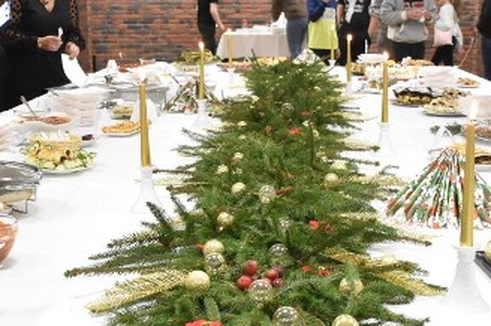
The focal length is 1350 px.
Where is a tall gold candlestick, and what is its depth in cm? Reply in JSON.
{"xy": [467, 186], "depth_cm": 285.6}
